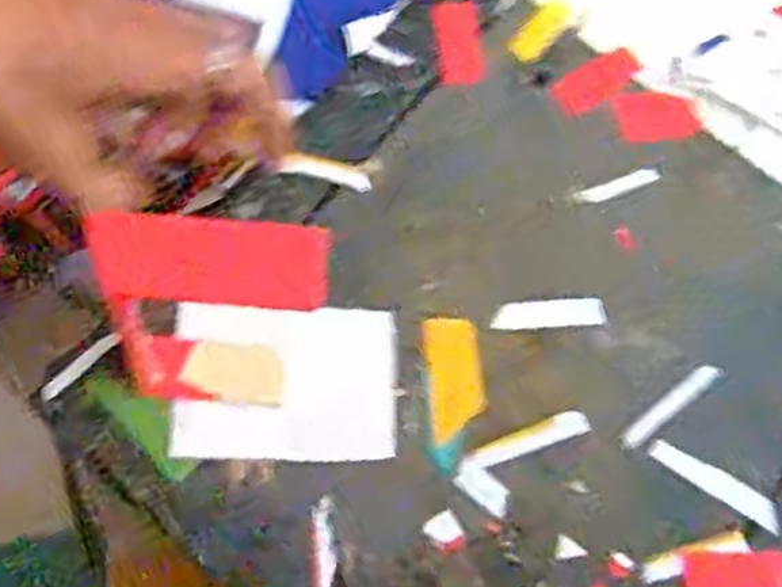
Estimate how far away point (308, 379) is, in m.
0.39
